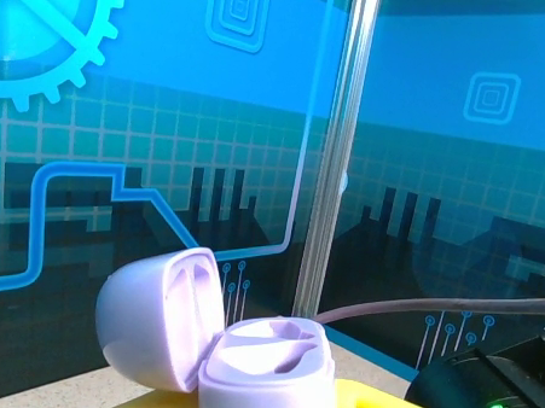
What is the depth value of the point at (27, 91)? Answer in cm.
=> About 51.6 cm
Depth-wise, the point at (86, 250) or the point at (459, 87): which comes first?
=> The point at (86, 250)
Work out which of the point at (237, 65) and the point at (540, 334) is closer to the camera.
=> The point at (540, 334)
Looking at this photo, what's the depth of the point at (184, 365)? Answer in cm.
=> About 7.0 cm
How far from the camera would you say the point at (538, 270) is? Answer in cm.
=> About 70.2 cm
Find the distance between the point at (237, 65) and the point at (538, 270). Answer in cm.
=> About 54.8 cm
